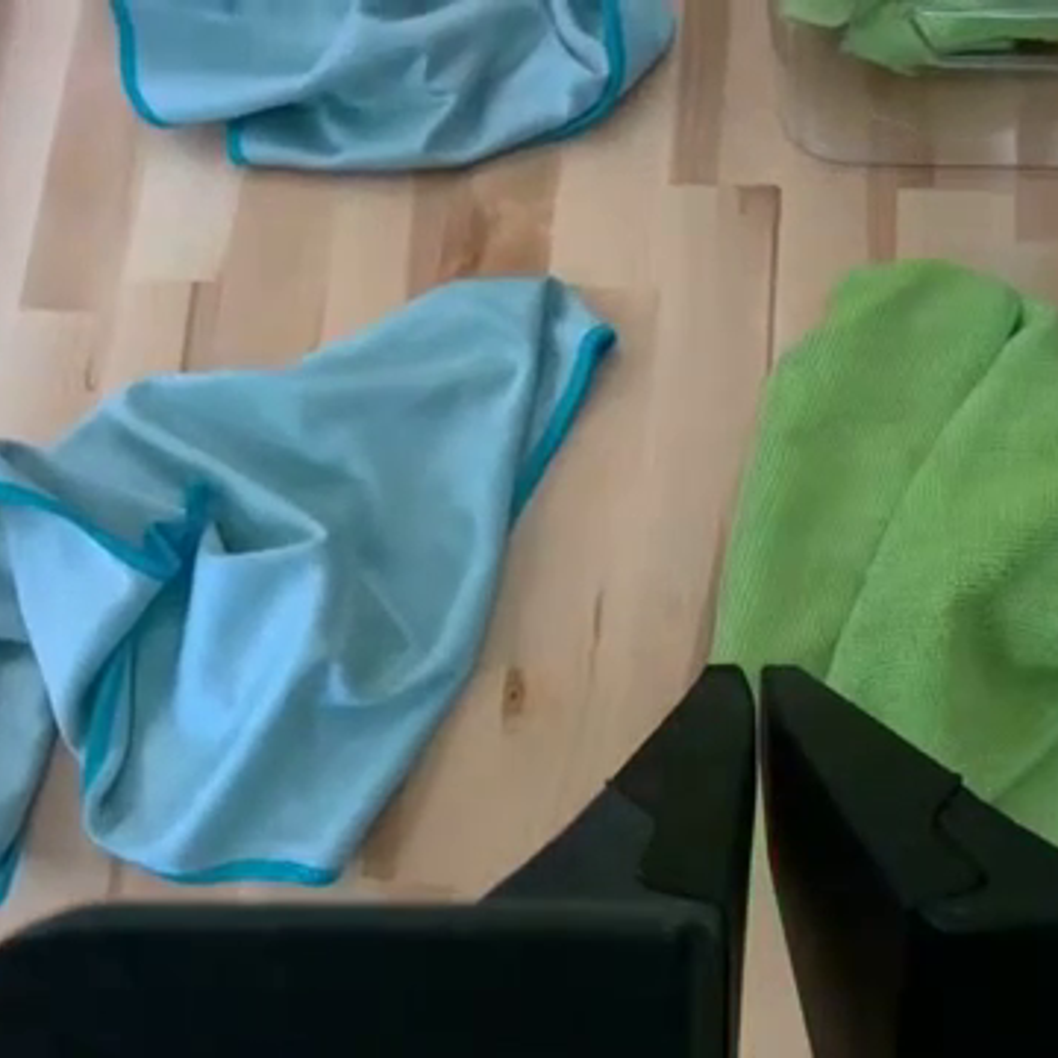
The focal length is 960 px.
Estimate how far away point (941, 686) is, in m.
0.280
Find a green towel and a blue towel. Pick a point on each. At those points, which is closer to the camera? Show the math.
Green towel: at (1003, 471), depth ≈ 29.4 cm
Blue towel: at (180, 589), depth ≈ 33.2 cm
Depths: 29.4 < 33.2
Closer: green towel
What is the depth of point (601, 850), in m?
0.064
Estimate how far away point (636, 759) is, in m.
0.079
